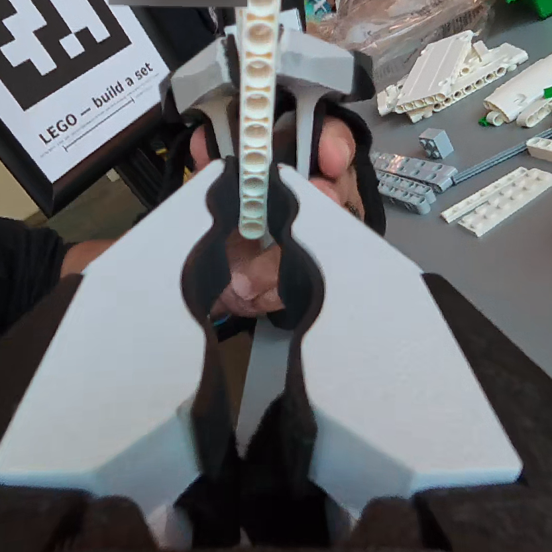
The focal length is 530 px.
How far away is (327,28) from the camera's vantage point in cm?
54.0

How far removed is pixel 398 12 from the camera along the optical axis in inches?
17.97

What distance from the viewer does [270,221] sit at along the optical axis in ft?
0.431

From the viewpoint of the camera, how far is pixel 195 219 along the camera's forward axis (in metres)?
0.109

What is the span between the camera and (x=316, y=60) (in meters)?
0.148

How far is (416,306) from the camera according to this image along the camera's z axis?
0.090 m

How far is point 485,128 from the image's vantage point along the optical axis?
335mm

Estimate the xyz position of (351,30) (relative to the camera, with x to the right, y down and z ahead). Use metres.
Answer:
(0.068, -0.229, 0.472)

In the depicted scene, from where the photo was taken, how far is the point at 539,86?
31.7cm

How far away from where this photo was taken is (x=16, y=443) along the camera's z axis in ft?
0.225
